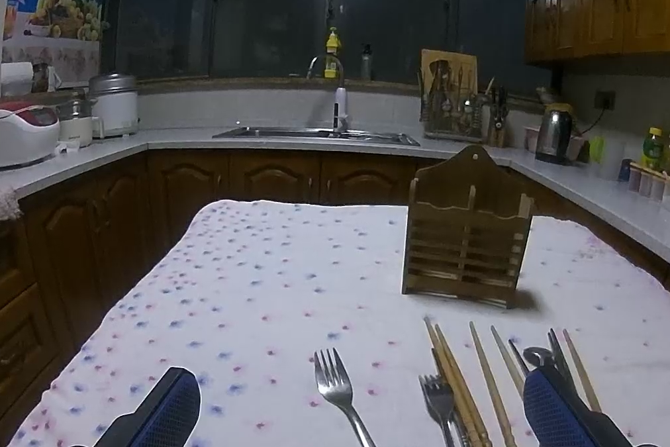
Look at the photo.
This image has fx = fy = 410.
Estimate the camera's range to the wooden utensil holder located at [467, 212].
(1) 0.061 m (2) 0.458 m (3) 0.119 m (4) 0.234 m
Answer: 2
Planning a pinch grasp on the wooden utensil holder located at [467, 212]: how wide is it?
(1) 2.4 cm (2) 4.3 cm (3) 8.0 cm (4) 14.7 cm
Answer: 4
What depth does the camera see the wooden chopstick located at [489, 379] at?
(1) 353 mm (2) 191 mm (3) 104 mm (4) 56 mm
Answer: 1
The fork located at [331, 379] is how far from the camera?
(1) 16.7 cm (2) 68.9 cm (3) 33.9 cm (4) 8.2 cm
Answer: 3
